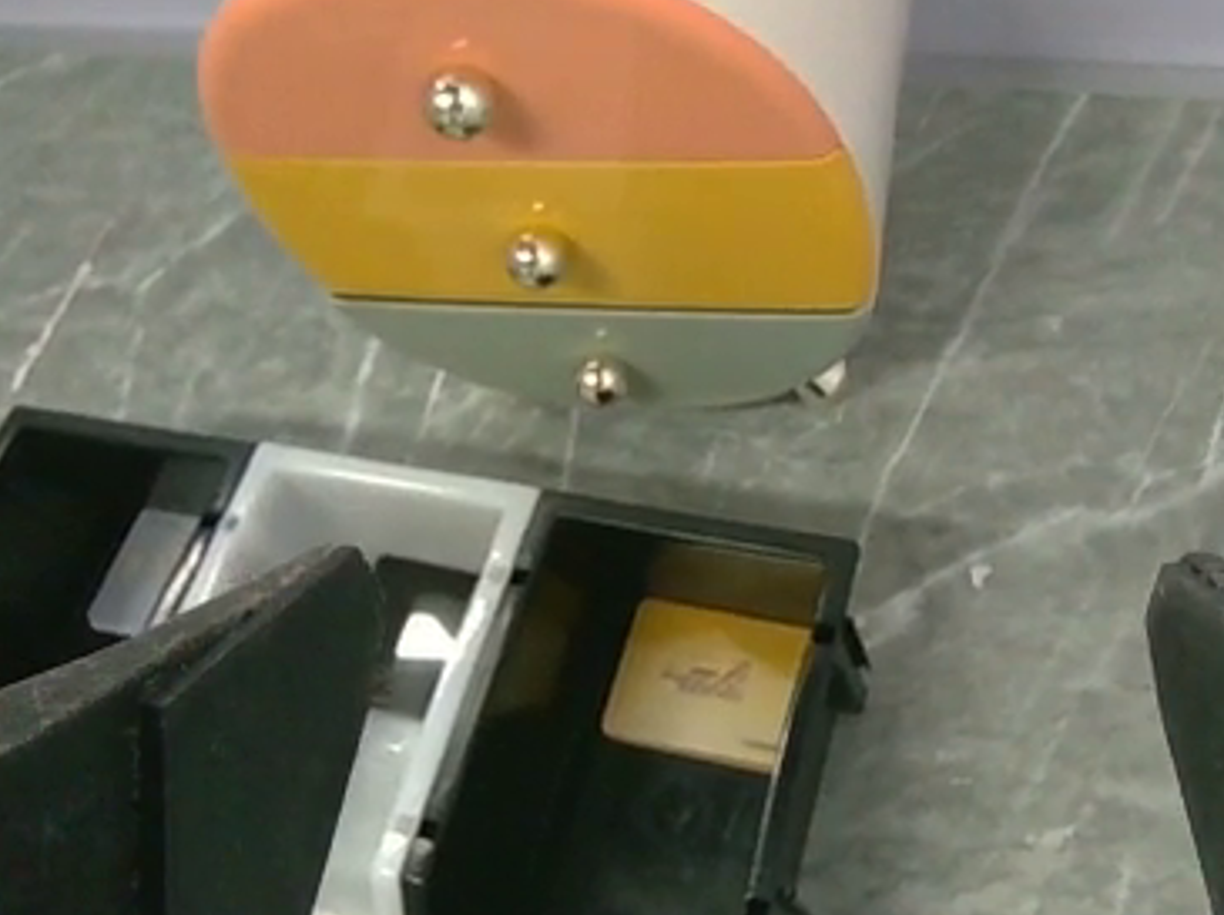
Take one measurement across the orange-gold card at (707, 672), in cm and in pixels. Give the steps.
Physical size: about 5.6 cm
Opposite edges: (688, 754), (723, 611)
Size in the image = sqrt((723 - 688)^2 + (754 - 611)^2) = 147 px
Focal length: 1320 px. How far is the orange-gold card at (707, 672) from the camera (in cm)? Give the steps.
Distance = focal length * physical size / size in the image = 1320 * 5.6 / 147 = 50.3 cm
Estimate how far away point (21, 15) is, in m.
0.786
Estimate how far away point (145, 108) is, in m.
0.736
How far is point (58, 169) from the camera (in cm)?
72.2
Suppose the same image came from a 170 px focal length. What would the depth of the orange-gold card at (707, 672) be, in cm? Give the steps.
Distance = focal length * physical size / size in the image = 170 * 5.6 / 147 = 6.5 cm
